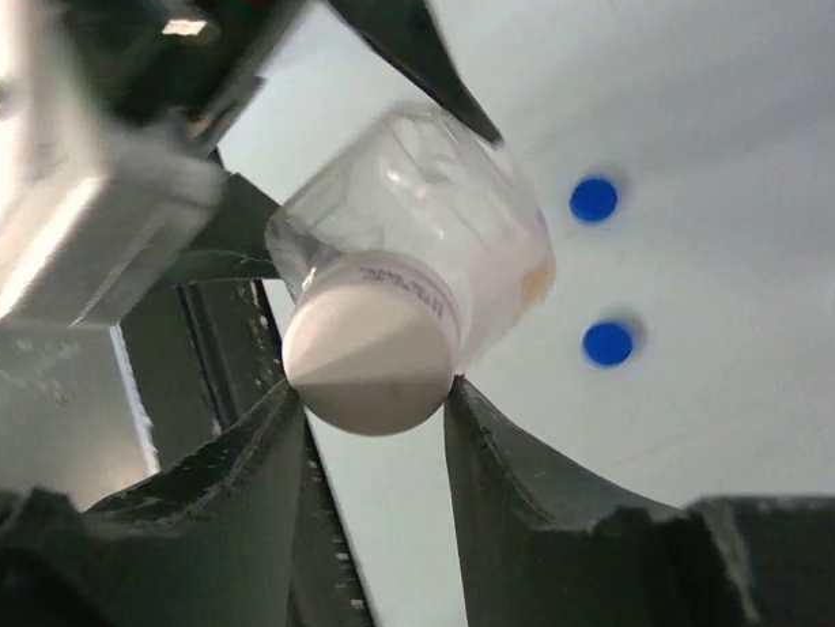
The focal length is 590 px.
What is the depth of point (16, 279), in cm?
8.9
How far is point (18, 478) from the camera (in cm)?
47.8
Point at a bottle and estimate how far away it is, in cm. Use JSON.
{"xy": [369, 264], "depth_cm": 13.4}
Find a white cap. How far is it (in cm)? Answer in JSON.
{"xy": [369, 342], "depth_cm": 12.8}
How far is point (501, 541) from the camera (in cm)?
7.1
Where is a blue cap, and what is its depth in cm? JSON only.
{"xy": [609, 343], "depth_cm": 37.9}
